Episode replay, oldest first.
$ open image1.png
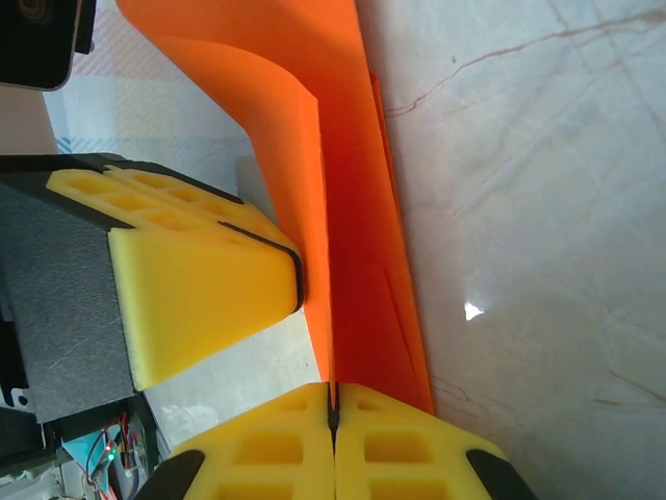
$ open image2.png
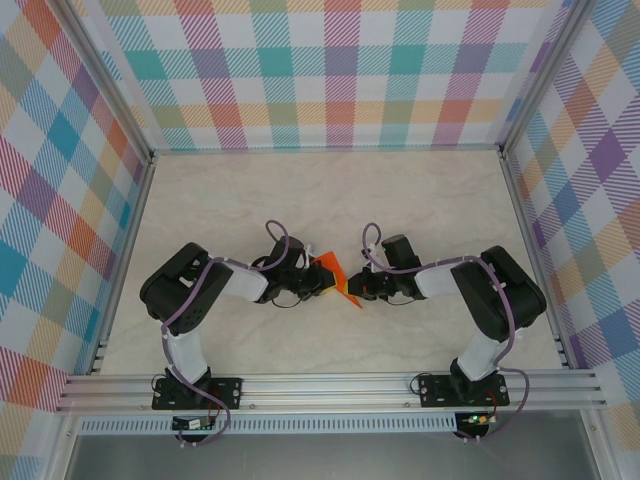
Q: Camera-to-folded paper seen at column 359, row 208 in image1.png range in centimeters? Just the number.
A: 8.7
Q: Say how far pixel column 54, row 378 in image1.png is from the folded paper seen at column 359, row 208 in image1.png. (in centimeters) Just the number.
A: 7.8
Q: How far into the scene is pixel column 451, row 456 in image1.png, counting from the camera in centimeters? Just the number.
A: 6.1
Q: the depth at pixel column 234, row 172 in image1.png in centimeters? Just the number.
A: 14.2
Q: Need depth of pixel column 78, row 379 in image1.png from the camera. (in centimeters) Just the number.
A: 8.9
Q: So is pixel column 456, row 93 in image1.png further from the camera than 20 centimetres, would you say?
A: no
